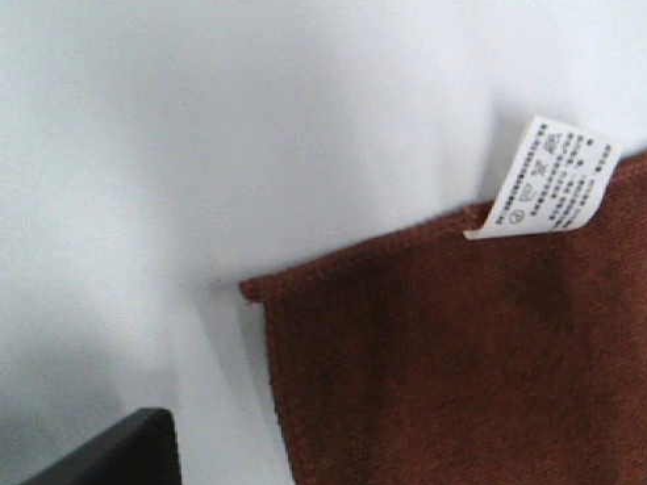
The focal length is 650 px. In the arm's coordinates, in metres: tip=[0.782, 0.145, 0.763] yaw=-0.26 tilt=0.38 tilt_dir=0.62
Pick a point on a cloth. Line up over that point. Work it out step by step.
Cloth: at (471, 391)
Where the gripper would land: (375, 401)
Error right in the picture ≈ 0.024 m
Error up in the picture ≈ 0.001 m
Picture right, in the arm's axes = (cos(yaw), sin(yaw)) = (cos(-0.26), sin(-0.26)) = (0.966, -0.257)
Picture up, in the arm's axes = (-sin(yaw), cos(yaw)) = (0.257, 0.966)
Move = error right × picture right + error up × picture up = 0.024 × (0.966, -0.257) + 0.001 × (0.257, 0.966) = (0.023, -0.005) m
New position = tip + move = (0.782, 0.145) + (0.023, -0.005) = (0.805, 0.140) m
Length of the move = √(0.023² + (-0.005)²) = 0.024 m
Lined up before moving (within 0.02 m)? 0.024 ≥ 0.02, so no
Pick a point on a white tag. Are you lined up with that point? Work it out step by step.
White tag: at (562, 167)
Where the gripper would land: (375, 401)
Error right in the picture ≈ 0.041 m
Error up in the picture ≈ 0.057 m
Picture right, in the arm's axes = (cos(yaw), sin(yaw)) = (cos(-0.26), sin(-0.26)) = (0.966, -0.257)
Picture up, in the arm's axes = (-sin(yaw), cos(yaw)) = (0.257, 0.966)
Move = error right × picture right + error up × picture up = 0.041 × (0.966, -0.257) + 0.057 × (0.257, 0.966) = (0.054, 0.045) m
New position = tip + move = (0.782, 0.145) + (0.054, 0.045) = (0.836, 0.190) m
Length of the move = √(0.054² + 0.045²) = 0.070 m
Lined up (within 0.02 m)? 0.070 ≥ 0.02, so no
